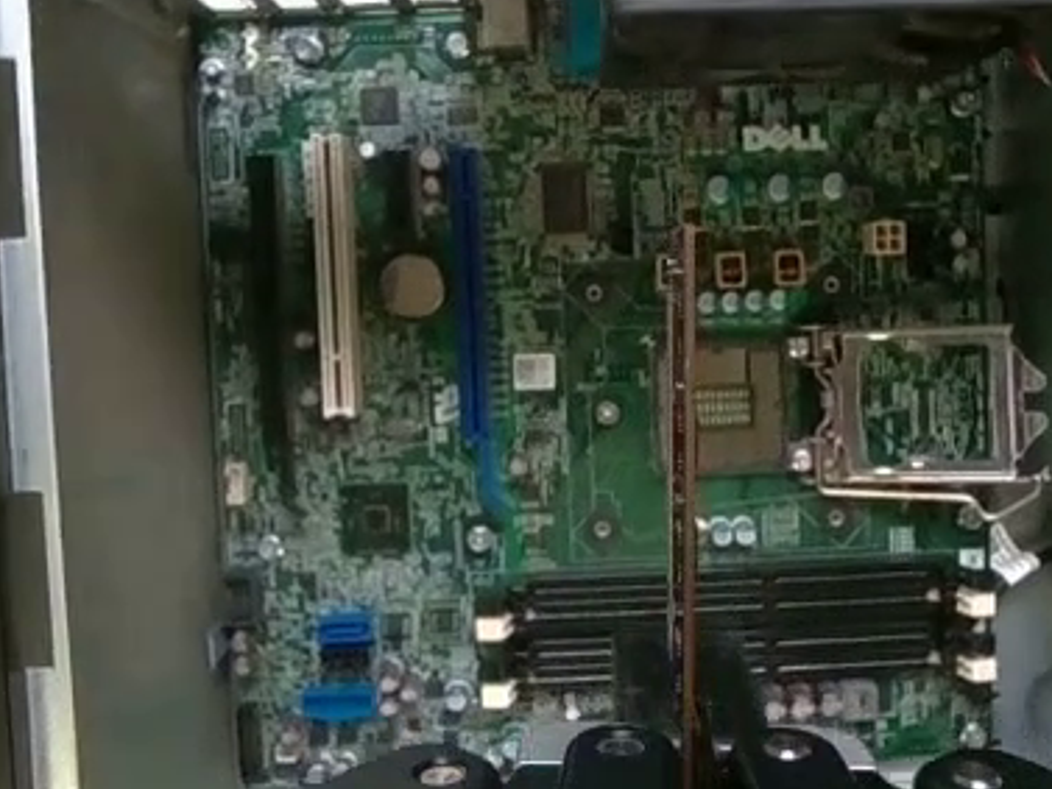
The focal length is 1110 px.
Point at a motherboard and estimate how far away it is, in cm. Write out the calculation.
Pixel: (442, 210)
Edge pixels: (215, 404), (1004, 375)
Size in pixels = √((1004 - 215)² + (404 - 375)²) = 790 px
True size ≈ 24.3 cm
Distance from the camera = focal length × true size / size in pixels = 1110 × 24.3 / 790 = 34.1 cm
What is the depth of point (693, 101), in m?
0.345
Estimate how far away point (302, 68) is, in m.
0.342
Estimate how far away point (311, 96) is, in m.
0.342
